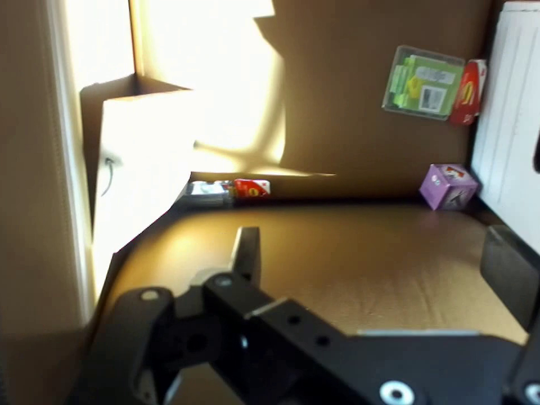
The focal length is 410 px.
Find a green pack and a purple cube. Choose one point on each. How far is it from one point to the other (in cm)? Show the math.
Green pack: pixel (422, 84), depth ≈ 66.1 cm
Purple cube: pixel (448, 188), depth ≈ 70.3 cm
Difference in the image plane ≈ 17.4 cm
Depth difference = 70.3 - 66.1 = 4.2 cm
Distance = √(difference in the image plane² + depth difference²) = √(17.4² + 4.2²) = 17.9 cm
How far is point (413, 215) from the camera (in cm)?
69.4
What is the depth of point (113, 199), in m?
0.50
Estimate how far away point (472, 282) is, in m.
0.53
